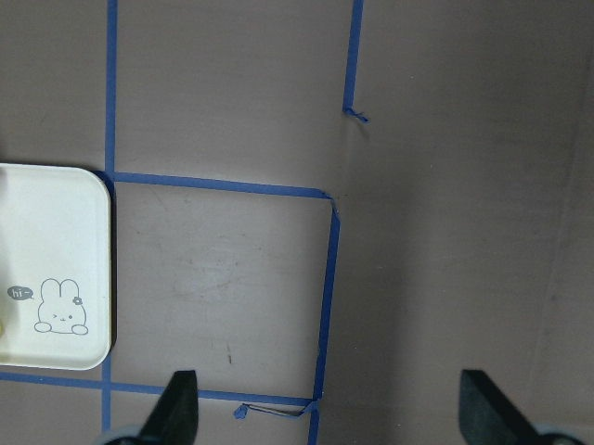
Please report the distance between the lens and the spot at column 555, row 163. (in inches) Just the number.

17.4

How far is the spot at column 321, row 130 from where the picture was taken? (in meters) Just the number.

0.438

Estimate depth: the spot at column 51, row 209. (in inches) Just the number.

17.8

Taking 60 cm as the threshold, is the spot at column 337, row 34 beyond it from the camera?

No

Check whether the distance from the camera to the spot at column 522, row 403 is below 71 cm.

Yes

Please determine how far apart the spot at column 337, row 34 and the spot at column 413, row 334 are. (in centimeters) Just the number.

32.5

